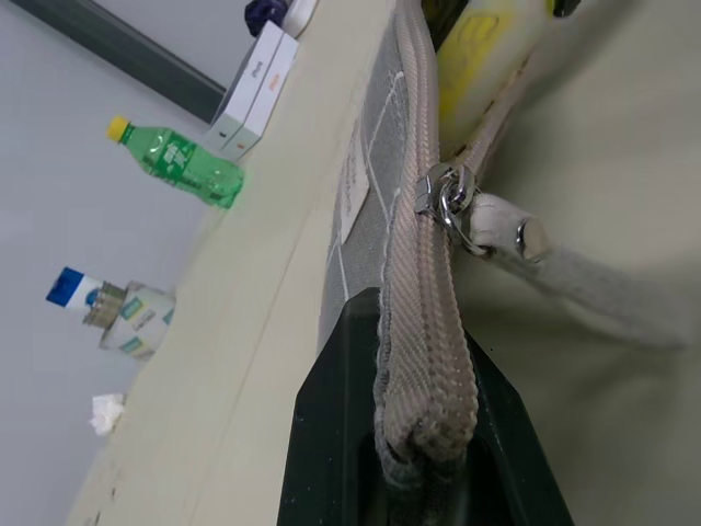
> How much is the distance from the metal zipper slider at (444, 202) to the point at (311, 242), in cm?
22.7
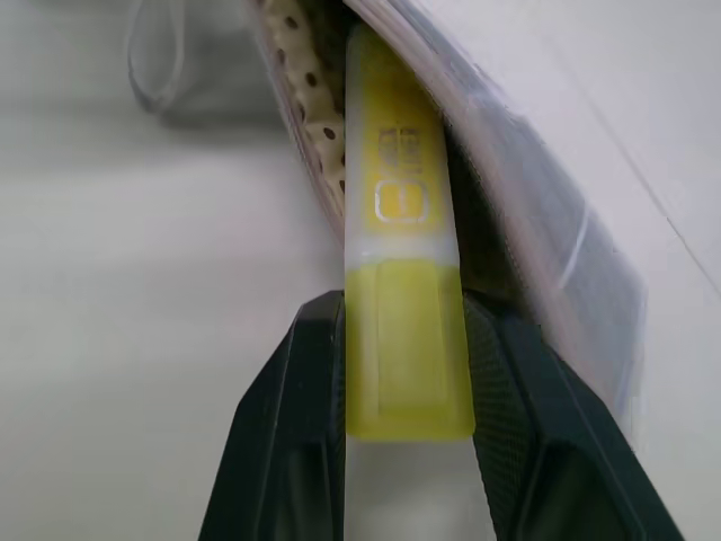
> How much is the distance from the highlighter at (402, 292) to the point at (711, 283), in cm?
23.1
